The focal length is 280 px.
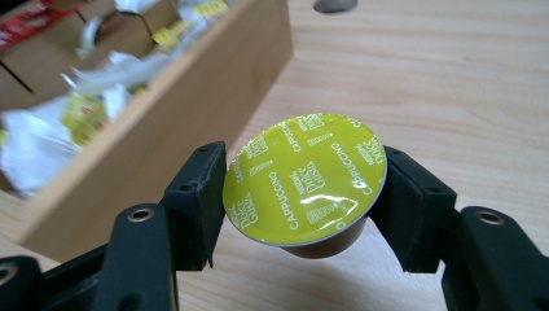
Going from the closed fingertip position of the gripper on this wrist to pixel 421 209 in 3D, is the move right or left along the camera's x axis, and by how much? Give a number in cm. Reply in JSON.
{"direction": "right", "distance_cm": 2.6}

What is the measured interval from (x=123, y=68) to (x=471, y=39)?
10.67 inches

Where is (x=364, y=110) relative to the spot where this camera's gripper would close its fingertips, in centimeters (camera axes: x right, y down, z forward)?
(5.8, -3.9, 9.5)

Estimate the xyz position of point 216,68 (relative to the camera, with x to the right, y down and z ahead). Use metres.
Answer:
(-0.034, -0.052, 0.168)

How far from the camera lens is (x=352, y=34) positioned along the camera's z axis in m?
0.27

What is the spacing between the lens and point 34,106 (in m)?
0.21

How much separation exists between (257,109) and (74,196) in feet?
0.47

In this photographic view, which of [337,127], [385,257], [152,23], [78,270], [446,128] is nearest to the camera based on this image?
[78,270]

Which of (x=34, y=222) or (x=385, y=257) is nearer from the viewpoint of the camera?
(x=34, y=222)

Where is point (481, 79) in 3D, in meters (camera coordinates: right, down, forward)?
(0.154, -0.056, 0.208)

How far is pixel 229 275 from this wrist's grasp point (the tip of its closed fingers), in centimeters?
7.5

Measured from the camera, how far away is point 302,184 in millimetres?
74

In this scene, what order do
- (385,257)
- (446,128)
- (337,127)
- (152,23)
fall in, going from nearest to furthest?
(337,127), (385,257), (446,128), (152,23)

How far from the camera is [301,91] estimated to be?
0.23 m

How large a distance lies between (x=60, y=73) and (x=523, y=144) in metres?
0.33

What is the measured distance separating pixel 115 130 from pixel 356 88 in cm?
17.4

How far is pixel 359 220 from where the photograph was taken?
66mm

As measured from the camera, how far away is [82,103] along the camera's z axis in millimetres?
146

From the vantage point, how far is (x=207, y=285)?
14.7 centimetres

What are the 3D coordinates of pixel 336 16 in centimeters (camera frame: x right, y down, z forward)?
(6.6, -14.9, 30.0)

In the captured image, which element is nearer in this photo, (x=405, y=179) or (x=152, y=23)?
(x=405, y=179)

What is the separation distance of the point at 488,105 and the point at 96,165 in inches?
9.26

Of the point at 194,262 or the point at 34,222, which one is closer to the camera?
the point at 194,262

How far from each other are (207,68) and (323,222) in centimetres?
12.5

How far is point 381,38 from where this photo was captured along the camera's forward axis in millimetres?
262

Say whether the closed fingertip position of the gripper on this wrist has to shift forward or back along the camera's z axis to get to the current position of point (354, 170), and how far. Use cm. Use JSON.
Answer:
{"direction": "back", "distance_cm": 3.9}

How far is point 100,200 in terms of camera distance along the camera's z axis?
4.61 inches
